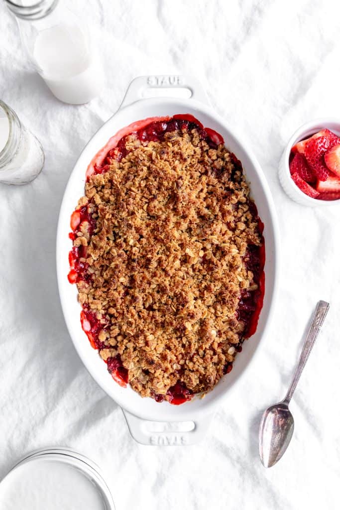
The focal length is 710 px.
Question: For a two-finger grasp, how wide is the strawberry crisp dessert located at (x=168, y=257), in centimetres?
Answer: 19.1

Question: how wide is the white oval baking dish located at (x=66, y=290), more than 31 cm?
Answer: No.

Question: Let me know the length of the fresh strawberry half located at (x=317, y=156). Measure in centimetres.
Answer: 4.4

